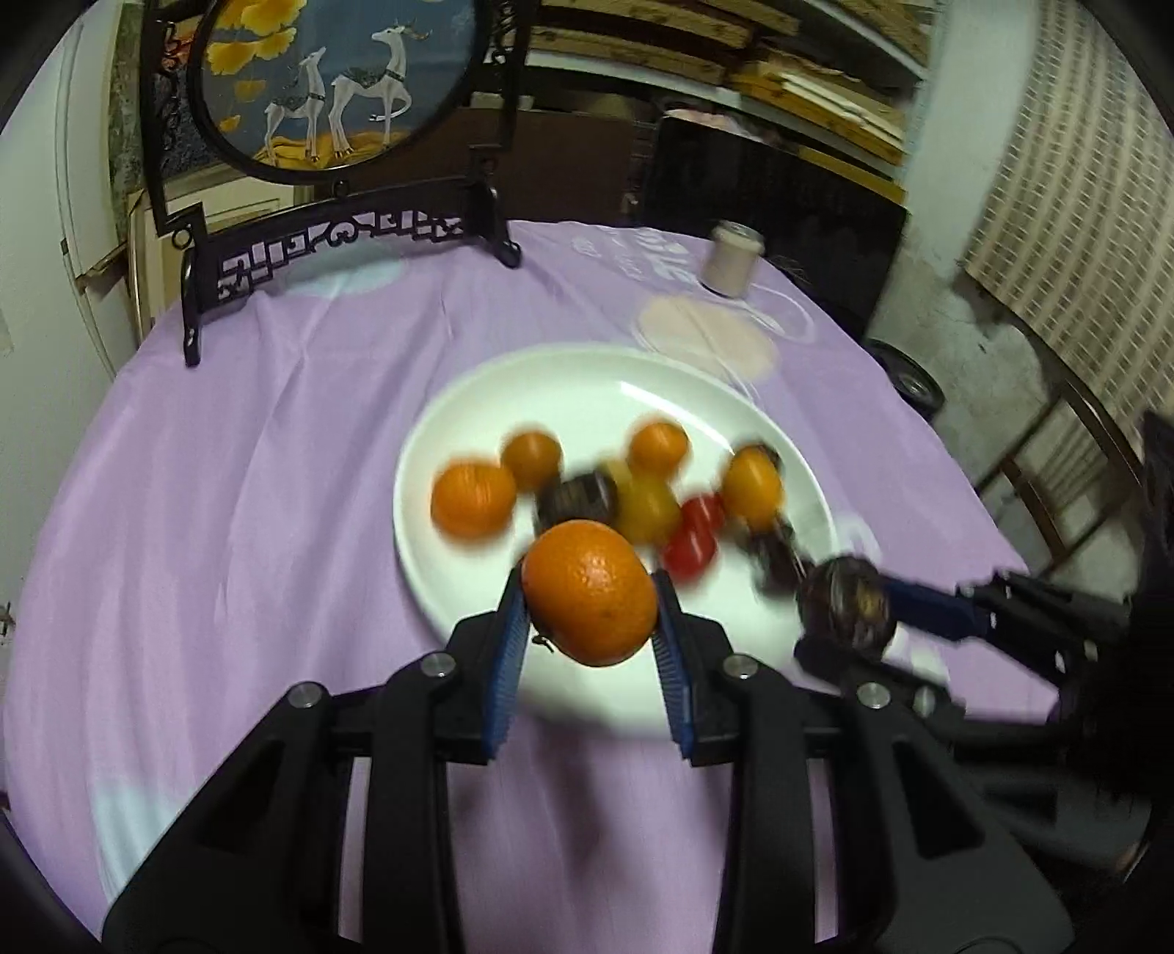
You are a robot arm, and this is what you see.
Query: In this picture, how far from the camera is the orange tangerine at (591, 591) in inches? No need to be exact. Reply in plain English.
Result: Estimated at 4 in.
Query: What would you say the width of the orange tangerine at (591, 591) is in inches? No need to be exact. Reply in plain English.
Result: It's about 1 in across.
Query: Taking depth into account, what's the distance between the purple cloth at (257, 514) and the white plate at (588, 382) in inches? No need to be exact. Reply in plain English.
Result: Estimated: 9 in.
